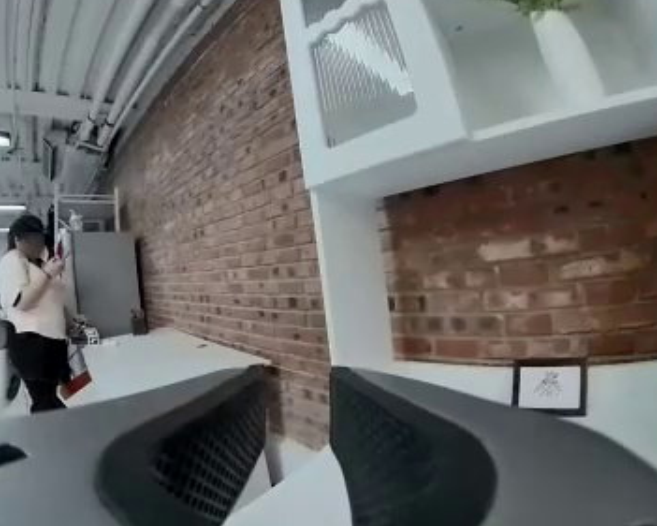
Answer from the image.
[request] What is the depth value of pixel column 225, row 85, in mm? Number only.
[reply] 1199
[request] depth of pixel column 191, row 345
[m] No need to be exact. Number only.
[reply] 1.38
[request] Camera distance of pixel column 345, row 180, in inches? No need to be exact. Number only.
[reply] 20
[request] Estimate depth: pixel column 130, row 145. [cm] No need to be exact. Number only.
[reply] 224
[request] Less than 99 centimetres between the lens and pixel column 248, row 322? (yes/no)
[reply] no
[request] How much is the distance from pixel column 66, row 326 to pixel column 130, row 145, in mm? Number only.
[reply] 1864
